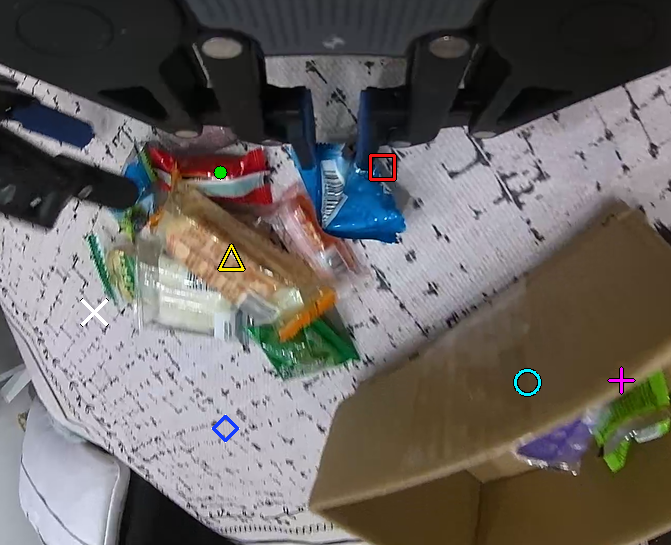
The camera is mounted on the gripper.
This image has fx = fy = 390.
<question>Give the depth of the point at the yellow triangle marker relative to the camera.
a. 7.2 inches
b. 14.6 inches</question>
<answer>a.</answer>
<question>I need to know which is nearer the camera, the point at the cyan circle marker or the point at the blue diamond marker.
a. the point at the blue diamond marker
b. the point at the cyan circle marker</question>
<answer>b.</answer>
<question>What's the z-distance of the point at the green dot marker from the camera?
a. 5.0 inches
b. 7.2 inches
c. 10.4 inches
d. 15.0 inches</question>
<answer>b.</answer>
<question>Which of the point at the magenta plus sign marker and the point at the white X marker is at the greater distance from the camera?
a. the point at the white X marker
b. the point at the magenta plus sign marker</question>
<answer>a.</answer>
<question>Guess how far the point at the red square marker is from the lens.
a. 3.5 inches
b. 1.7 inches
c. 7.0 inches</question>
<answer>c.</answer>
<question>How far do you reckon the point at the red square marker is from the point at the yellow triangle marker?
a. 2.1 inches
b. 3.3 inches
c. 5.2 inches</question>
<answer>b.</answer>
